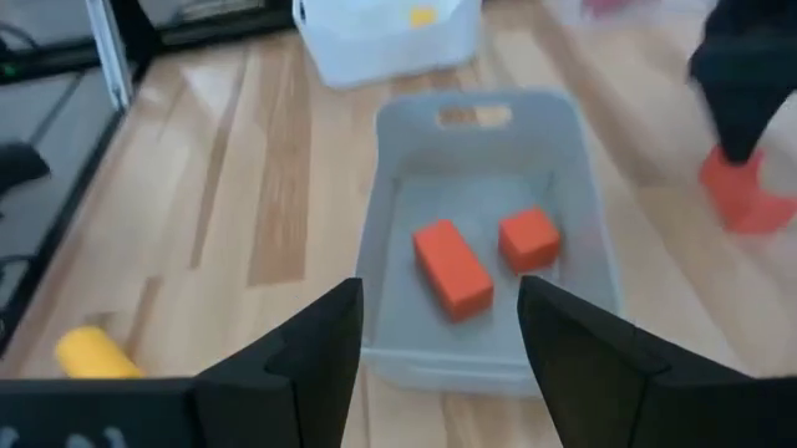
Distance of the block at (446, 259) from the gripper fingertips? A rough figure will do.
~153 millimetres.
Distance of the yellow cylinder at (92, 360) from the gripper fingertips? A rough figure will do.
~260 millimetres.
